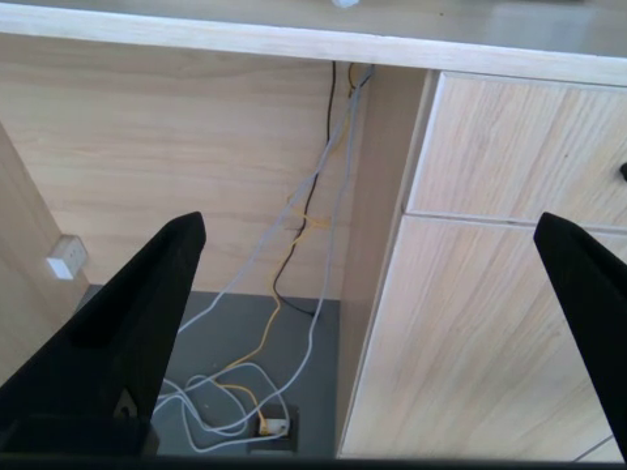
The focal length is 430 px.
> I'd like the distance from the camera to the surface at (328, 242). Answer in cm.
approximately 113.2 centimeters
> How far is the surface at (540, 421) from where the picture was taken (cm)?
approximately 60.4 centimeters
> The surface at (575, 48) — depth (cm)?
approximately 24.8 centimeters
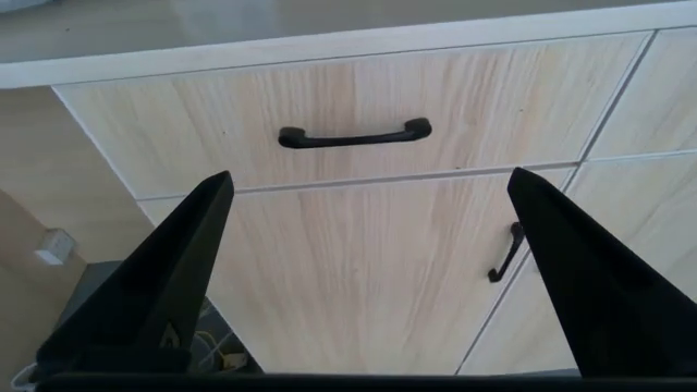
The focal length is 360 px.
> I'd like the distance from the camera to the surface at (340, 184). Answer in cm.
approximately 35.8 centimeters
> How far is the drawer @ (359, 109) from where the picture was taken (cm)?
approximately 28.4 centimeters
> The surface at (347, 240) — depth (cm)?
approximately 45.2 centimeters
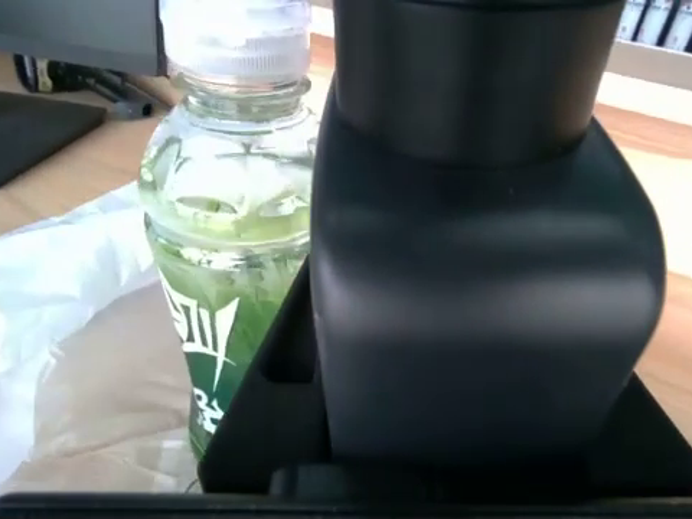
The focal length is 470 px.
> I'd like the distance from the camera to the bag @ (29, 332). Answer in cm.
approximately 15.2 centimeters
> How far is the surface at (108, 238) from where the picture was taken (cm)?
approximately 18.7 centimeters
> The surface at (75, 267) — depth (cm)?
approximately 17.3 centimeters
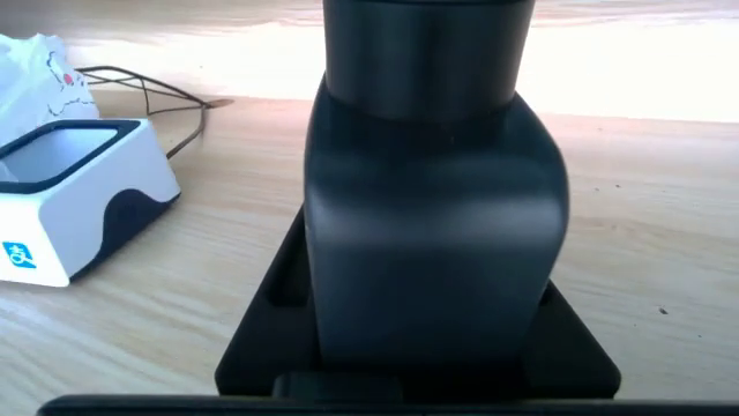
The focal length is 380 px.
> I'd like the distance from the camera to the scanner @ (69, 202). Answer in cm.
approximately 21.4 centimeters
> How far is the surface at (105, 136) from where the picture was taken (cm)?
approximately 26.2 centimeters
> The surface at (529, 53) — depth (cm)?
approximately 39.2 centimeters
